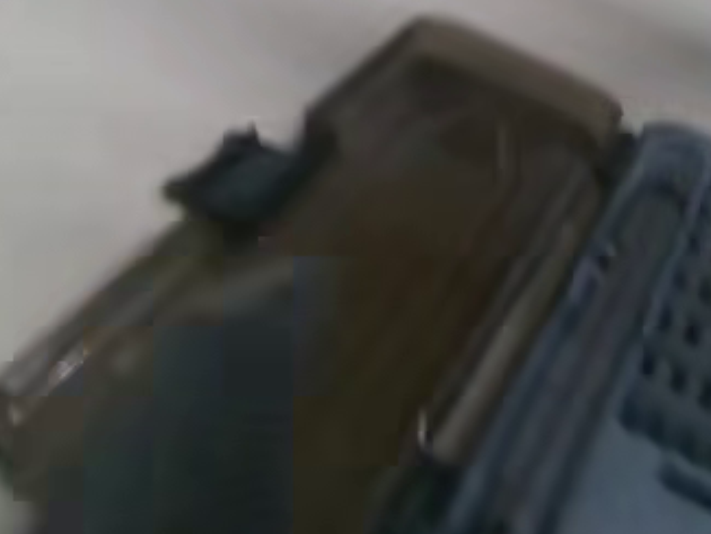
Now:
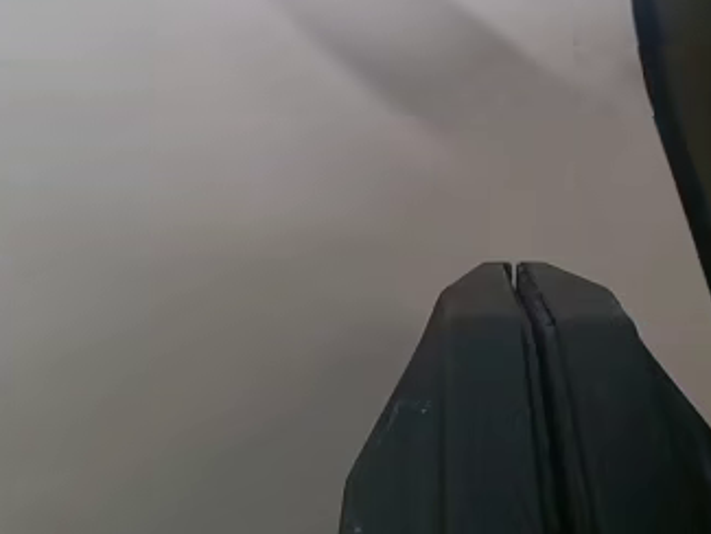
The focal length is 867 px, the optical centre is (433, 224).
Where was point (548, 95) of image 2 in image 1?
[116, 128]
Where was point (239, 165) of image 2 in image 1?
out of view
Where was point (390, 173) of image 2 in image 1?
out of view
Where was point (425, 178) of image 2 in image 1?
[13, 200]
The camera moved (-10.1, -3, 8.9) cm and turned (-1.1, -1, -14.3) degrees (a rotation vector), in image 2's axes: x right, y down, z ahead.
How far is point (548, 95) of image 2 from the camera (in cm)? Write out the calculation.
Same point in image 1: (116, 128)
Lens distortion: small
Without the rotation = (116, 128) rotated by (1.1, 1, 14.3) degrees = (167, 39)
Parallax in x = 167 − 548 = -381 px
Pixels from centre = 167 − 433 = -266 px
Depth = (focal length × move right − pixels from centre × move ahead) / parallax = (867 × (-10.1) − (-266) × 8.9) / (-381) = (-8756.7 − (-2367.4)) / (-381) = -6389.3 / (-381) = 16.8 cm
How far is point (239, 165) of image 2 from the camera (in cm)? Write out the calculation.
Same point in image 1: out of view, so can't triangulate
Depth by eye ≈ 12.9 cm
